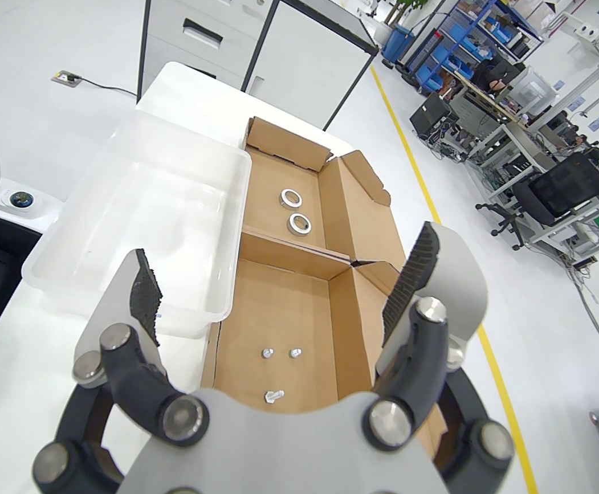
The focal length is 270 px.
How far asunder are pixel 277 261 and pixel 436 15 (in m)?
6.567

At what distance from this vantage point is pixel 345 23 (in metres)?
0.902

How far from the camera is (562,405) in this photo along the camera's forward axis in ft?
6.284

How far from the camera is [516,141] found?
334.6 cm

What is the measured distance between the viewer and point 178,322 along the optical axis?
1.035 feet

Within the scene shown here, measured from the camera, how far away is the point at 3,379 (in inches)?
9.94

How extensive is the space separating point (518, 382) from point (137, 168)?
2483 millimetres

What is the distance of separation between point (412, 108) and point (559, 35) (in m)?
3.532

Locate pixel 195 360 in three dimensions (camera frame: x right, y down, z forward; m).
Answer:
(-0.133, 0.144, 0.346)

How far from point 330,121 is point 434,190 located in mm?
2159

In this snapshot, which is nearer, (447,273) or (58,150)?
(447,273)

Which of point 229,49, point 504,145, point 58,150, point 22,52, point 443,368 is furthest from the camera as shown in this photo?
point 504,145

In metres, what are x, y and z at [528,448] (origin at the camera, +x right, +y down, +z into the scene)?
(1.342, 1.187, 1.570)

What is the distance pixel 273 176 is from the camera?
61.3 cm

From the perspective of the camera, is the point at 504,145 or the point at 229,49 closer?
the point at 229,49

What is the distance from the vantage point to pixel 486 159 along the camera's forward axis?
408.9 centimetres

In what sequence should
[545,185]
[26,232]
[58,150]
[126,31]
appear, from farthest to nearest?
[545,185]
[126,31]
[58,150]
[26,232]

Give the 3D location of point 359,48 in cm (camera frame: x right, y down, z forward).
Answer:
(20.4, -68.5, 90.1)

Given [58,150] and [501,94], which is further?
[501,94]

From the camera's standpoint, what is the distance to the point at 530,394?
1.834m

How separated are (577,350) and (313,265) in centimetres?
333.8

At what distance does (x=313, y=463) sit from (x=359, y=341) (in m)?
0.388

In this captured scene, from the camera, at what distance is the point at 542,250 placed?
3.401 meters
